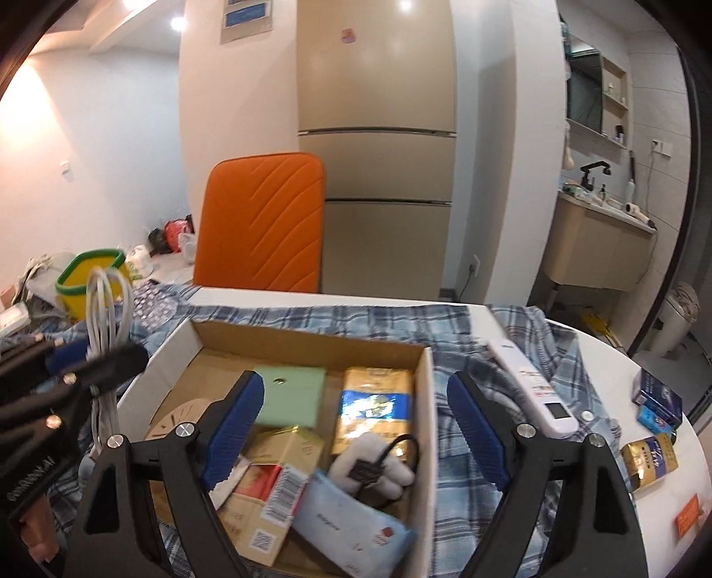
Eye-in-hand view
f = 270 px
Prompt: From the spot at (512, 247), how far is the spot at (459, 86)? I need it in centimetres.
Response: 86.4 centimetres

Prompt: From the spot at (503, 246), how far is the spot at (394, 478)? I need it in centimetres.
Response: 108.5 centimetres

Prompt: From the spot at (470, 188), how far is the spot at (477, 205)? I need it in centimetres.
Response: 14.3 centimetres

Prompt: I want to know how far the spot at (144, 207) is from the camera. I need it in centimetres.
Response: 214.3 centimetres

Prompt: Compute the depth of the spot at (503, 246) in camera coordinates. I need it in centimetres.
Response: 99.4 centimetres

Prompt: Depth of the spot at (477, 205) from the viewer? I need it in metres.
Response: 1.222 metres

